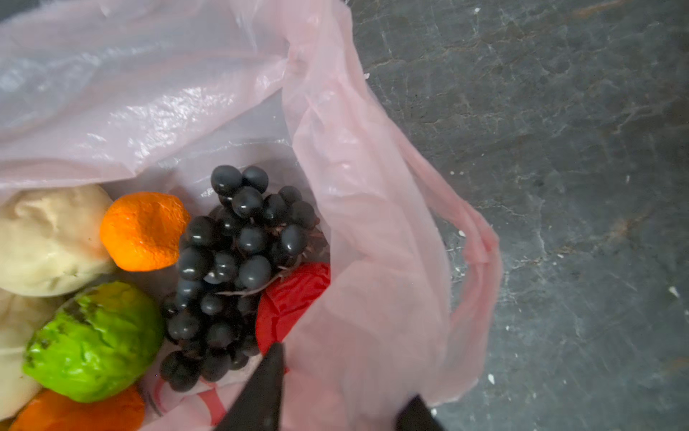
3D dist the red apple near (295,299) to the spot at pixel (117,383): 0.124 m
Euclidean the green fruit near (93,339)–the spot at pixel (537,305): 0.304 m
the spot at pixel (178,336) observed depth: 0.152 m
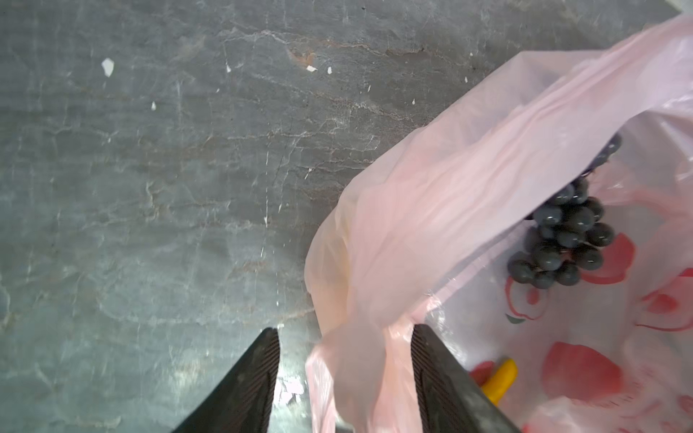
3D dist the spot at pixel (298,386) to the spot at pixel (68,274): 0.154 m
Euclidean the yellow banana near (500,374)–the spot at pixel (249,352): 0.210 m
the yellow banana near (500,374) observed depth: 0.194 m
